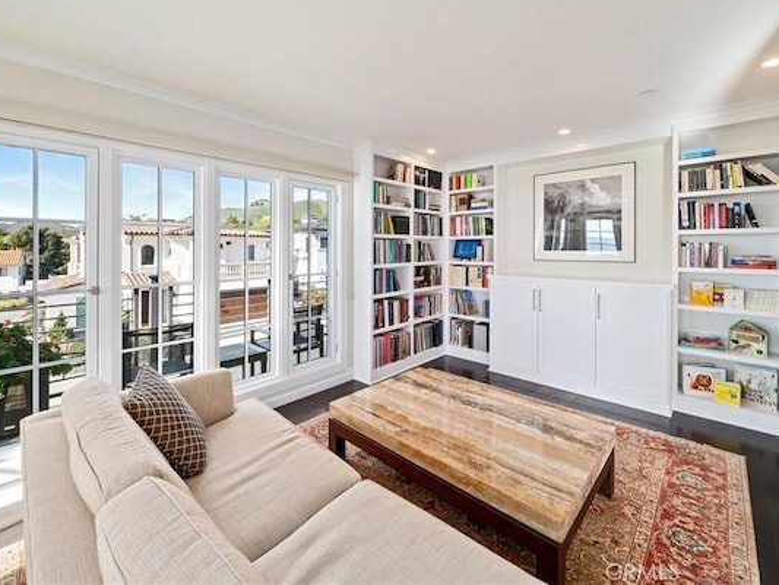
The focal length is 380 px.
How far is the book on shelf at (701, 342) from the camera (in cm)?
304.5
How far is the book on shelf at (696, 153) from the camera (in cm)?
300.0
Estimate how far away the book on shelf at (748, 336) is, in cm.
286.0
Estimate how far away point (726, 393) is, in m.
2.869
